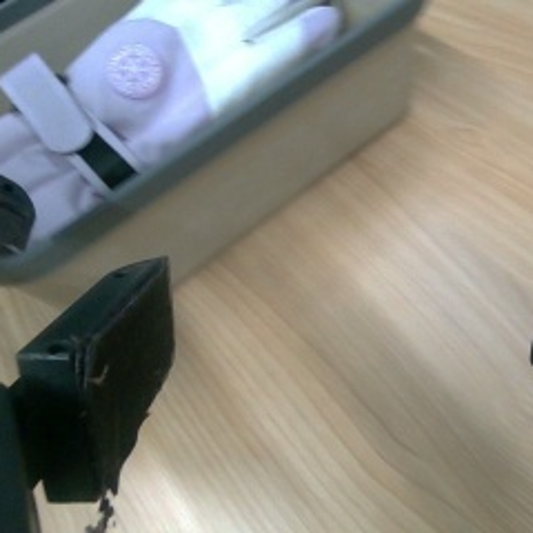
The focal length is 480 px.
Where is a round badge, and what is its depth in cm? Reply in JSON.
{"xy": [134, 65], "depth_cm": 25.6}
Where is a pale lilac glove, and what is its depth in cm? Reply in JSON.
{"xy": [189, 54], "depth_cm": 26.3}
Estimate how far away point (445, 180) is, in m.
0.280
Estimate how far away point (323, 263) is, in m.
0.268
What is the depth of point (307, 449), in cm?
22.3
